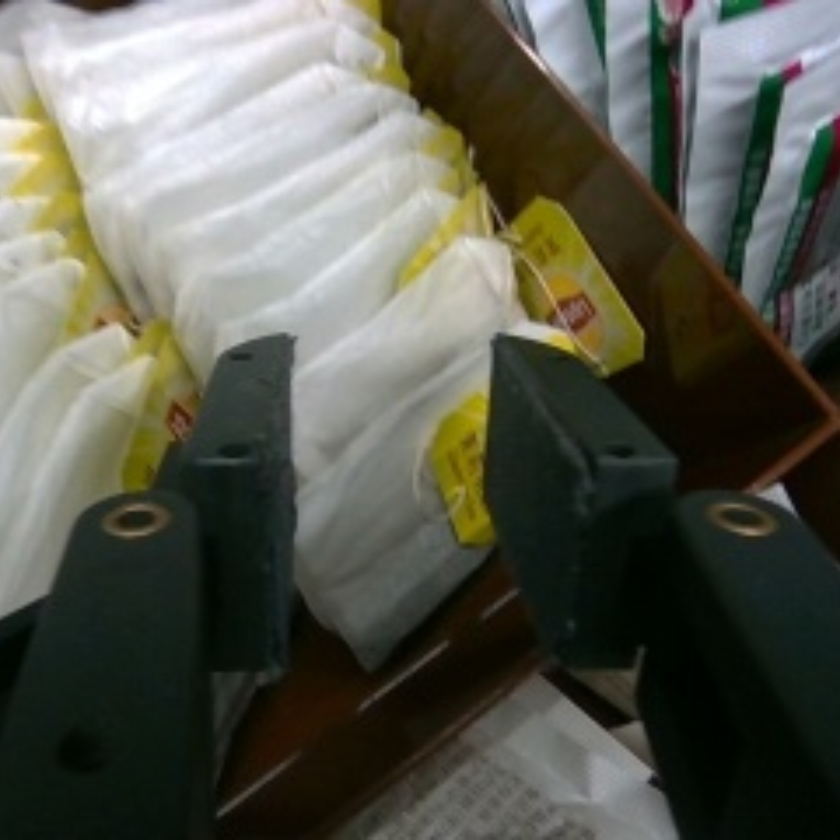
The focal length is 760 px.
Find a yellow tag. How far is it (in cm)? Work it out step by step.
Pixel: (568, 292)
Edges: (518, 215), (615, 368)
Size in pixels = √((615 - 518)² + (368 - 215)²) = 181 px
Real size ≈ 3.2 cm
Depth = focal length · real size / size in pixels = 760 · 3.2 / 181 = 13.4 cm
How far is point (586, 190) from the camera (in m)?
0.120
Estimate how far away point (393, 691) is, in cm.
11.6
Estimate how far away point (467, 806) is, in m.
0.098
